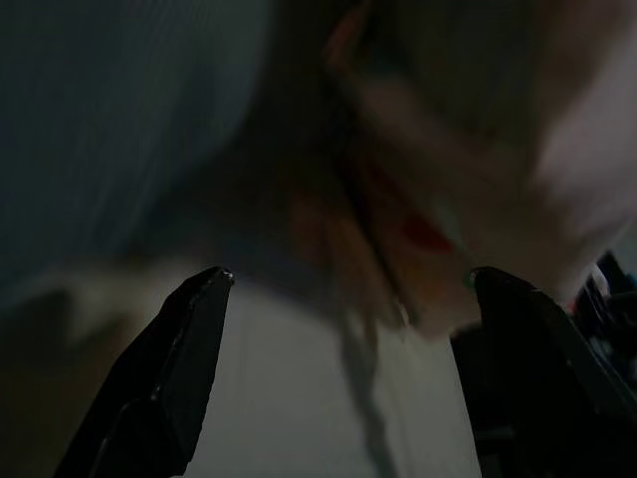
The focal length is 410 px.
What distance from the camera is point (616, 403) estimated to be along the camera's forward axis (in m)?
0.064

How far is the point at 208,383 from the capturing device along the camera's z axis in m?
0.093

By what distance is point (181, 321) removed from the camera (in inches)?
3.20

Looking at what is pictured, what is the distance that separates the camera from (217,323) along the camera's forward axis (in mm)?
102

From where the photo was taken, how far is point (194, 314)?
85mm

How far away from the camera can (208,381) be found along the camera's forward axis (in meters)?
0.093
